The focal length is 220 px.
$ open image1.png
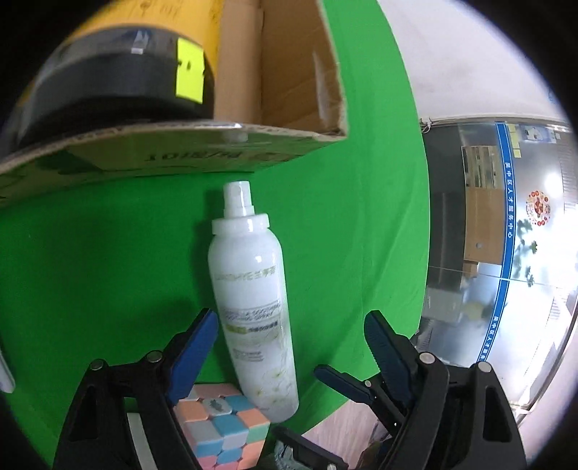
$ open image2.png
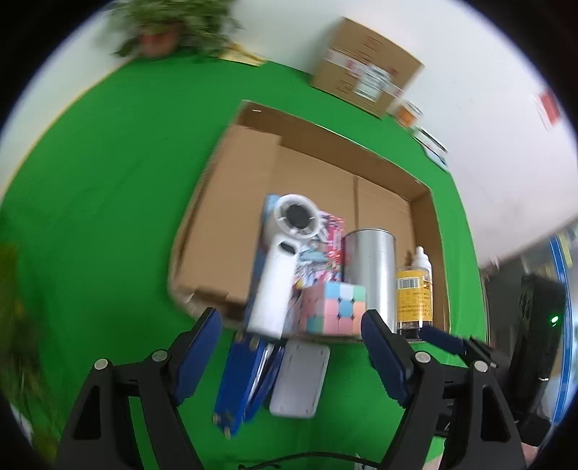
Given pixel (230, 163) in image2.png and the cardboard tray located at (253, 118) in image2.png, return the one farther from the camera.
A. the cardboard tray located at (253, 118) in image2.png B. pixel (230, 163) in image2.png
A
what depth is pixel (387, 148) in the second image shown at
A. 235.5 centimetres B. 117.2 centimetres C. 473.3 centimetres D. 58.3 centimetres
D
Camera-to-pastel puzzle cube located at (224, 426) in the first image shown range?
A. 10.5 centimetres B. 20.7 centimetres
A
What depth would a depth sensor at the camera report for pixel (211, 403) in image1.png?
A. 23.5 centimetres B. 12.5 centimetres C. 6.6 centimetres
B
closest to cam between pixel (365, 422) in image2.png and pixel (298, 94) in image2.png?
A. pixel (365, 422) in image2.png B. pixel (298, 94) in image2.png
A
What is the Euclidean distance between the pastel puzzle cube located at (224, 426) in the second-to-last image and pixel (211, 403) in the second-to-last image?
2.5 centimetres
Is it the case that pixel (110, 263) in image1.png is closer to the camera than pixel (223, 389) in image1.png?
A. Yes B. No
A
